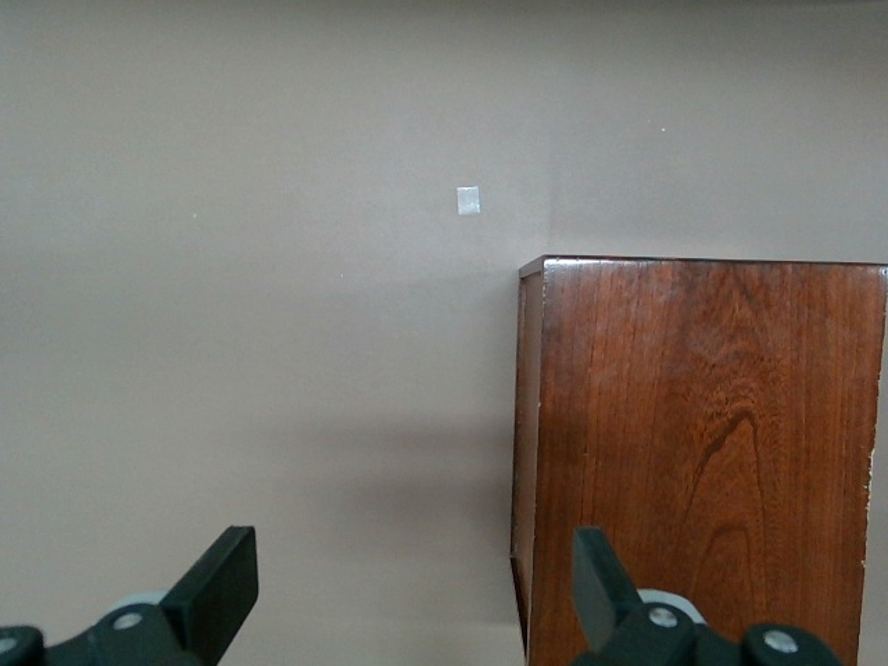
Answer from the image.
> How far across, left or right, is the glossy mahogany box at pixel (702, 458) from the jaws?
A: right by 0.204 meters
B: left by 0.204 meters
A: right by 0.204 meters
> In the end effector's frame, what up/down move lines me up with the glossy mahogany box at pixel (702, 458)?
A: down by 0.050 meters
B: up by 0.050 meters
A: down by 0.050 meters
